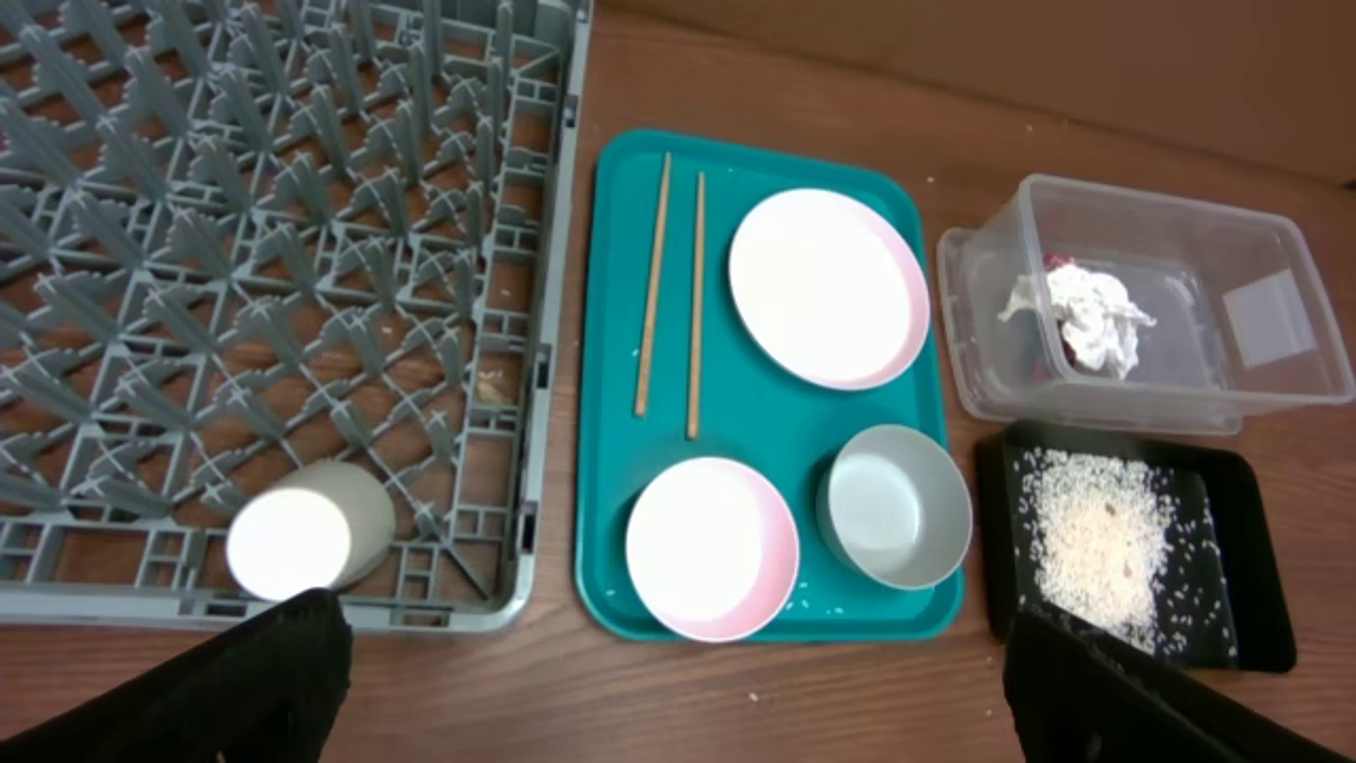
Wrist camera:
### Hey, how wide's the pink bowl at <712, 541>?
11.8 centimeters

